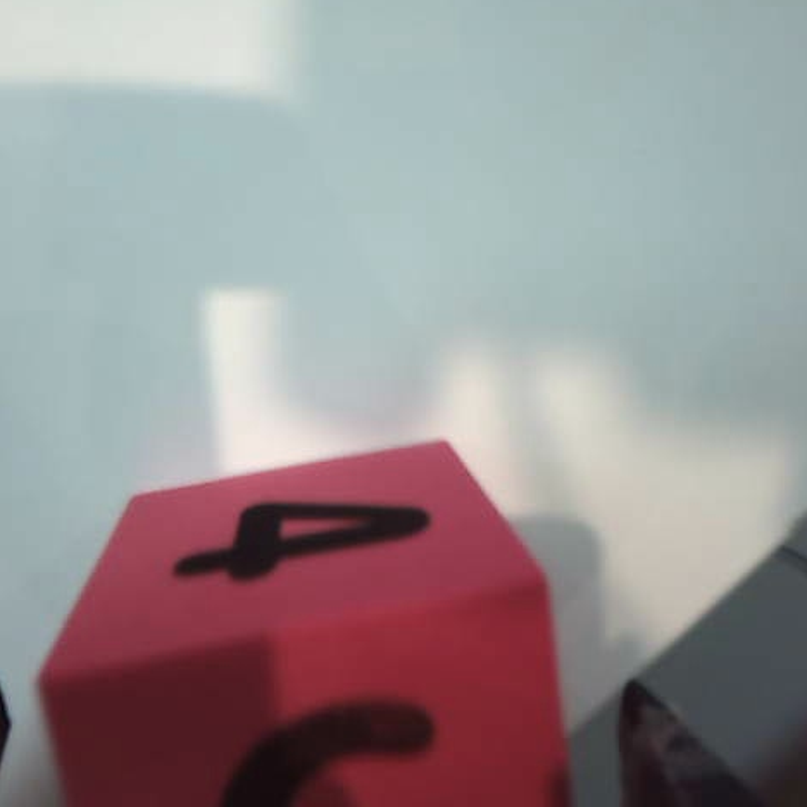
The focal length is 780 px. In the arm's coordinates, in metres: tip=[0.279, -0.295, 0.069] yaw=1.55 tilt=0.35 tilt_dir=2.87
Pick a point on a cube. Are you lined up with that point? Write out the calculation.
Cube: at (311, 642)
Going straight down, the gripper lands at: (308, 708)
Gap right in the picture ≈ 0.000 m
Gap up in the picture ≈ 0.016 m
Picture right, in the arm's axes = (cos(yaw), sin(yaw)) = (cos(1.55), sin(1.55)) = (0.021, 1.000)
Picture up, in the arm's axes = (-sin(yaw), cos(yaw)) = (-1.000, 0.021)
Move = gap right · picture right + gap up · picture up = 0.000 · (0.021, 1.000) + 0.016 · (-1.000, 0.021) = (-0.016, 0.000) m
Target = tip + move = (0.279, -0.295) + (-0.016, 0.000) = (0.263, -0.295) m
Distance to move = √((-0.016)² + 0.000²) = 0.016 m
Lined up (within 0.02 m)? 0.016 < 0.02, so yes
